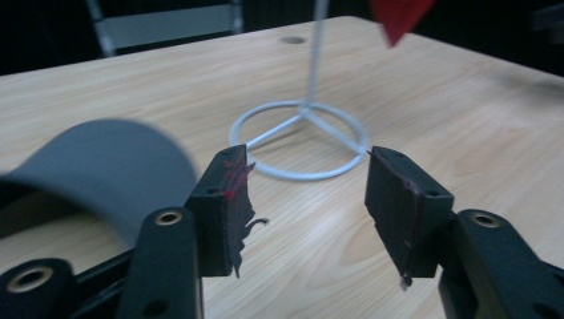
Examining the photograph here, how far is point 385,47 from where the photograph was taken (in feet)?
1.775

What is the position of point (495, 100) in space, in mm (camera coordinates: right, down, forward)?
(284, -80, 381)

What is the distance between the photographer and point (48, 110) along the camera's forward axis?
329 millimetres

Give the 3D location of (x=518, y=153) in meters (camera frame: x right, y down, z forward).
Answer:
(0.239, -0.007, 0.290)

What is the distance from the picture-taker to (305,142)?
0.293m

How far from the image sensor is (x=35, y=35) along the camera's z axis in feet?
4.199

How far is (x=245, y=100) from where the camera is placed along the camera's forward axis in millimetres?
360

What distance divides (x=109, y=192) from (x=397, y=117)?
298mm

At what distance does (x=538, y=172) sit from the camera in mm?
268

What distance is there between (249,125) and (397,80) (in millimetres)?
244

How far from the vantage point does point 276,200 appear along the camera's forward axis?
0.763 ft

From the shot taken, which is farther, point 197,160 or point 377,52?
point 377,52

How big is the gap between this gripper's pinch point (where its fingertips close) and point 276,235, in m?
0.105

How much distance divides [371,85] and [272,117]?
0.544ft

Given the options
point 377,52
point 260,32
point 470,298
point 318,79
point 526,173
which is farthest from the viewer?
point 260,32

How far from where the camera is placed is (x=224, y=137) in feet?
0.975

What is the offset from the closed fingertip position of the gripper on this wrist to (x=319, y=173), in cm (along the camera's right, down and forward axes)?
(2.3, 0.4, 13.9)

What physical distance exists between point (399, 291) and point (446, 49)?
520 mm

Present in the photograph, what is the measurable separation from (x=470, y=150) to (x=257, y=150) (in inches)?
8.47

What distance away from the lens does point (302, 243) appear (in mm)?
202

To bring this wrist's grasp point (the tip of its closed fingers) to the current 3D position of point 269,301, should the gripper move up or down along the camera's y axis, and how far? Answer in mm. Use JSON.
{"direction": "down", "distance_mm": 76}

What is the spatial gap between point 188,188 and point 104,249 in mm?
70

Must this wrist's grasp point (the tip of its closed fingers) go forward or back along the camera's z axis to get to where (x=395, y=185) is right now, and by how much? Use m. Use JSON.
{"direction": "back", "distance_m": 0.029}

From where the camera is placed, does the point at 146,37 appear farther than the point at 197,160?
Yes

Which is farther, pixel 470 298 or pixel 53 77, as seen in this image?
pixel 53 77

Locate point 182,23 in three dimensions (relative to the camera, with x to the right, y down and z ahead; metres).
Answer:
(-0.569, -0.786, 1.647)

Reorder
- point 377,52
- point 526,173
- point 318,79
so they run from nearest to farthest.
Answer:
point 526,173 → point 318,79 → point 377,52
